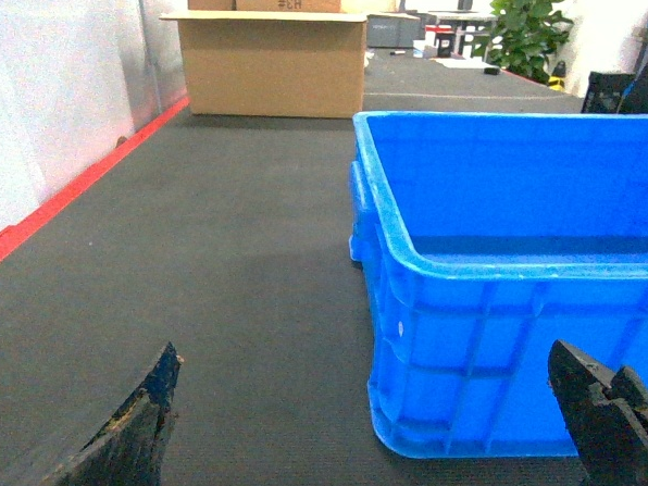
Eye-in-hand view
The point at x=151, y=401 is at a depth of 0.08 meters.
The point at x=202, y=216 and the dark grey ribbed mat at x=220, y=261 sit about 0.14 meters from each other.
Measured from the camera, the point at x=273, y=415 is 0.35 meters away.
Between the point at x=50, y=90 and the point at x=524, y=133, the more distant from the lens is the point at x=50, y=90.
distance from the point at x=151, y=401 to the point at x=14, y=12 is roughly 0.83 meters
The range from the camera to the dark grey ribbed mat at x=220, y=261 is 0.56 meters.
